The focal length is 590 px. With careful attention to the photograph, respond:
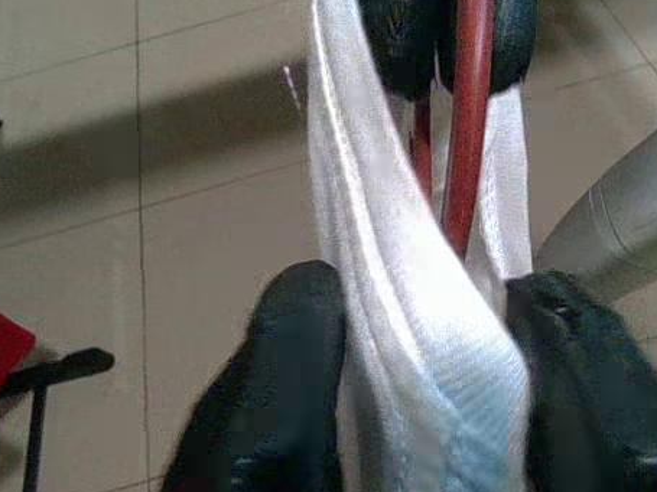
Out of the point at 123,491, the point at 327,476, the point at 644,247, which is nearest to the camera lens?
the point at 327,476

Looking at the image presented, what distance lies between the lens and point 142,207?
1.170 meters

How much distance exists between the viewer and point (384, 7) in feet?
0.310

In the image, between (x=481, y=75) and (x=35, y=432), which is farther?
(x=35, y=432)

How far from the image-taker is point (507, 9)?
0.089 metres

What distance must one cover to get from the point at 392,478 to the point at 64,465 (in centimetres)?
105.0

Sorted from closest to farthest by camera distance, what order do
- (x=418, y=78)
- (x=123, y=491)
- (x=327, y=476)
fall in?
(x=327, y=476), (x=418, y=78), (x=123, y=491)

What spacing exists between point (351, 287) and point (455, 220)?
2.1 centimetres

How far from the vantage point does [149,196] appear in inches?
46.37

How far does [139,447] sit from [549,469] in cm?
99.6

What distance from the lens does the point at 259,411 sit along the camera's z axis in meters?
0.064

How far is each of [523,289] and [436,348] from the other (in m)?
0.019

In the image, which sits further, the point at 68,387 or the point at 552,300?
the point at 68,387

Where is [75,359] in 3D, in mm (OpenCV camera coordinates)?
(-428, 195, 1027)

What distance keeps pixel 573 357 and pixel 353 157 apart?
44 millimetres

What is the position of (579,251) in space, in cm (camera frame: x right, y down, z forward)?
(21.0, 0.5, 47.1)

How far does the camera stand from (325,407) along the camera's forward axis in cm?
6.5

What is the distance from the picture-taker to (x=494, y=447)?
6.7 cm

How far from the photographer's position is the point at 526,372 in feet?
0.232

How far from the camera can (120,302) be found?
3.534 ft

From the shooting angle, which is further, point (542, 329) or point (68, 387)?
point (68, 387)

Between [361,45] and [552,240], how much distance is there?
18.74 inches

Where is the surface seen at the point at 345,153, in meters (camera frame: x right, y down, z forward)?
(0.003, -0.014, 0.090)
